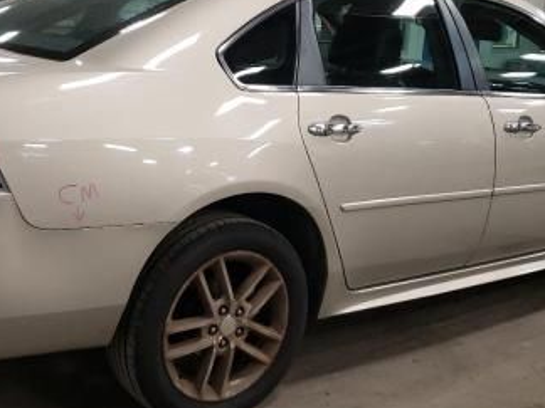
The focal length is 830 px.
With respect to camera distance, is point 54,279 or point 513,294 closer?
point 54,279

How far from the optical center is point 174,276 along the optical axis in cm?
248

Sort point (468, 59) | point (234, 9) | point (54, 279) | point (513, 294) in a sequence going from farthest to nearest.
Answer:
point (513, 294) > point (468, 59) > point (234, 9) > point (54, 279)

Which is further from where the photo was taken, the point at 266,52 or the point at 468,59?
the point at 468,59

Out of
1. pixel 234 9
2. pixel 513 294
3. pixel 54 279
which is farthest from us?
pixel 513 294

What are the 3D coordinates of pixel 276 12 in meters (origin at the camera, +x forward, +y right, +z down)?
(2.79, 0.01, -0.65)

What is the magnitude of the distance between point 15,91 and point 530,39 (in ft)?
7.80

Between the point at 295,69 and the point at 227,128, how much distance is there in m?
0.39

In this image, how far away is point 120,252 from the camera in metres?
2.36

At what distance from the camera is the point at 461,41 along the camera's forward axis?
3.30 metres

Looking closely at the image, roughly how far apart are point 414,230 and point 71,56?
1412 mm

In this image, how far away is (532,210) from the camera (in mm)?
3549

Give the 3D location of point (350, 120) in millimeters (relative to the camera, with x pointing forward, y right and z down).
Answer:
(2833, 267, -288)

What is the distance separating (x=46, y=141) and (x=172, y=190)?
39 cm

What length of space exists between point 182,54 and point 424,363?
5.27 feet

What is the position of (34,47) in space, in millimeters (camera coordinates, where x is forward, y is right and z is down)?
(2699, -786, -516)

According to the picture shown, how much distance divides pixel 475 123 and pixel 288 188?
3.12 ft

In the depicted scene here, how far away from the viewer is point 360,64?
3.01 meters

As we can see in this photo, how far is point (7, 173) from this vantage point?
7.06ft

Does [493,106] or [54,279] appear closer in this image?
[54,279]

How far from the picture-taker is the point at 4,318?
7.34 feet

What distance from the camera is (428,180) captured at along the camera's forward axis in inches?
121

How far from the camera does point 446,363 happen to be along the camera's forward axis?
131 inches
